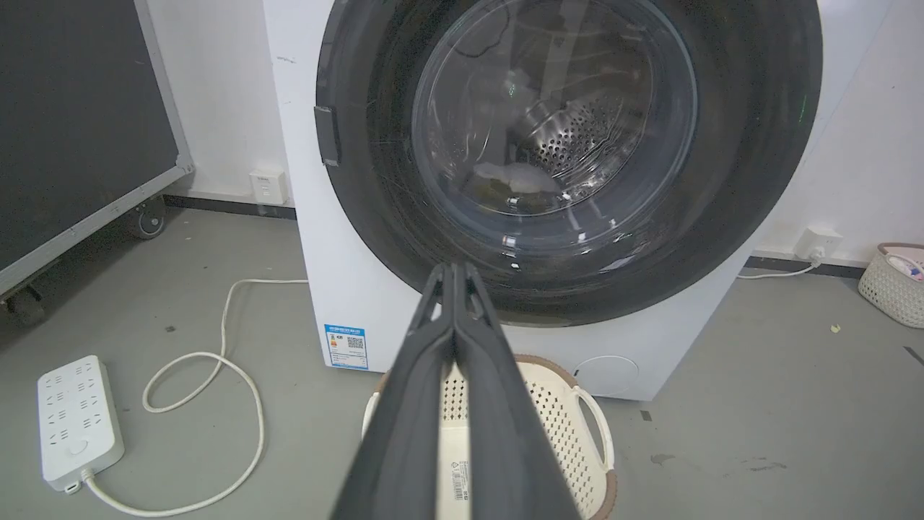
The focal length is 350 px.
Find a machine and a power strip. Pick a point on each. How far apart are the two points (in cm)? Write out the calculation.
Machine: at (556, 141), depth ≈ 42.9 cm
Power strip: at (78, 425), depth ≈ 52.1 cm
Difference across the image ≈ 82.8 cm
Depth difference = 52.1 - 42.9 = 9.2 cm
Distance = sqrt(difference across the image^2 + depth difference^2) = sqrt(82.8^2 + 9.2^2) = 83.3 cm
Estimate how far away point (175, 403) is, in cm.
59.9
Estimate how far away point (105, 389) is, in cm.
58.0
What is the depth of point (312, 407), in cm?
61.1
